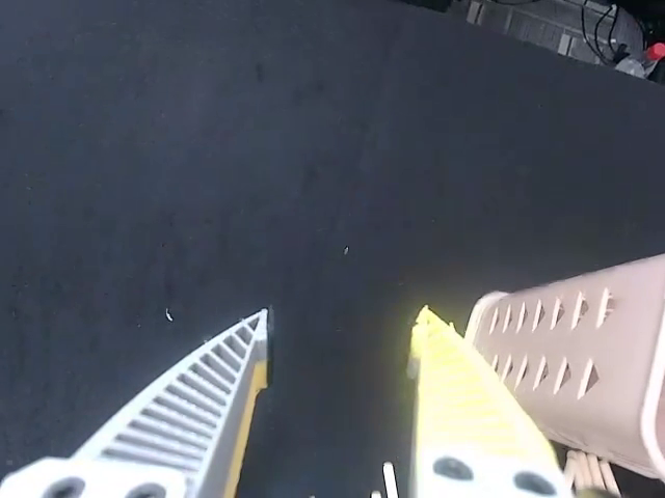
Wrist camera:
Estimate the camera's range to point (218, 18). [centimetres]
31.1 centimetres

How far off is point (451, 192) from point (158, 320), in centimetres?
19.4 centimetres

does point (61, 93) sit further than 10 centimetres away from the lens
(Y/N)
Y

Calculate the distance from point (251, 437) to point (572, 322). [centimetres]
18.1 centimetres

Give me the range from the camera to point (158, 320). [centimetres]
27.9 centimetres

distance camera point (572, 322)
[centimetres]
18.6 centimetres

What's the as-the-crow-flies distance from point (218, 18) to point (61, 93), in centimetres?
11.1 centimetres

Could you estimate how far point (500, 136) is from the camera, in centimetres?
30.3 centimetres

